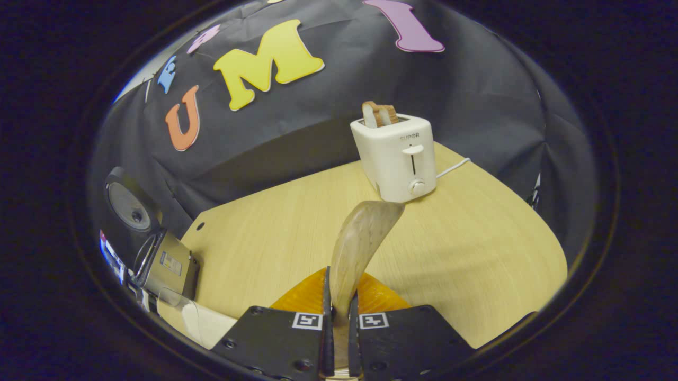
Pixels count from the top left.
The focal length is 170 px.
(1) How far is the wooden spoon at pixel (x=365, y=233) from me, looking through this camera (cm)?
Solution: That's 8.9 cm.
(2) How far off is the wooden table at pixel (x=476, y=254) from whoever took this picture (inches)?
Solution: About 7.5 in from the camera.
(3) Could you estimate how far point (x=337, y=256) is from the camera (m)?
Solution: The depth is 0.091 m.
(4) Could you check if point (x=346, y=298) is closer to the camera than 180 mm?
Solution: yes
